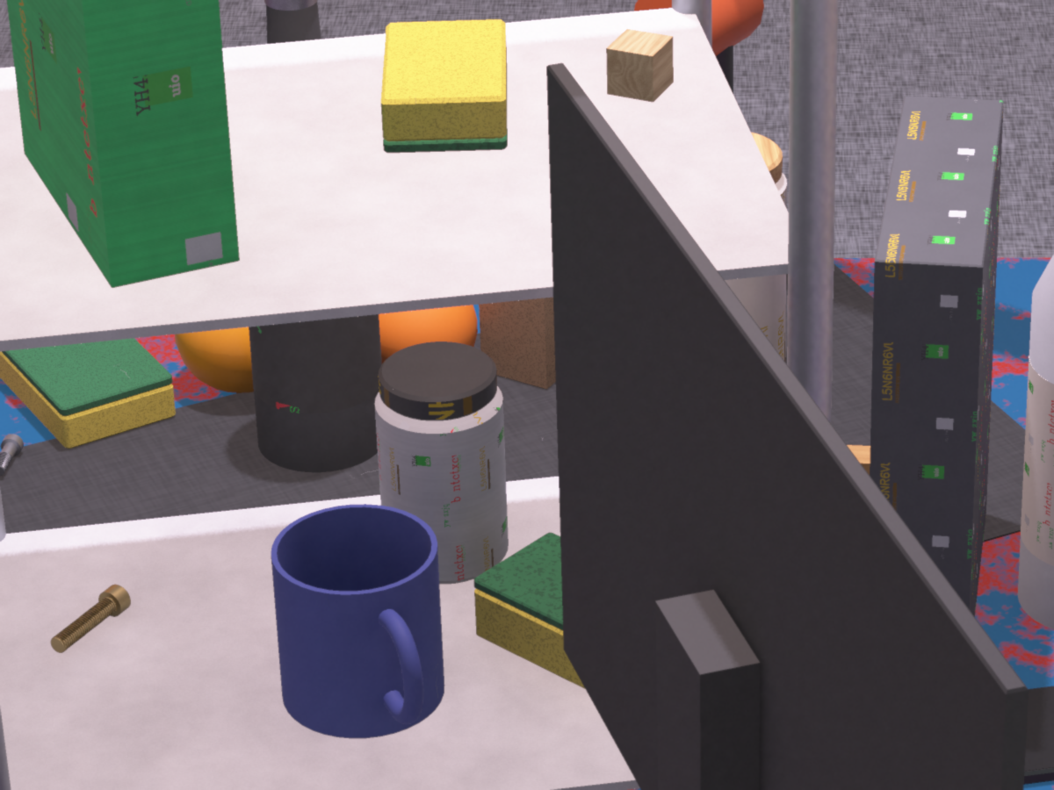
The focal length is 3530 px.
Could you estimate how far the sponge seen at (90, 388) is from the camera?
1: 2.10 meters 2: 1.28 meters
1
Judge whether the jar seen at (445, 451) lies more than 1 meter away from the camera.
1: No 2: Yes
2
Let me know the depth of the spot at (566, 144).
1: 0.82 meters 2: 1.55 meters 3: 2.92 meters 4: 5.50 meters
2
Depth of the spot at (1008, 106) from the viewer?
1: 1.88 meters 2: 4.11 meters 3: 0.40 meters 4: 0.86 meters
2
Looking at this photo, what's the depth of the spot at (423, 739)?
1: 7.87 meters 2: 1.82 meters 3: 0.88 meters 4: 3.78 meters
2
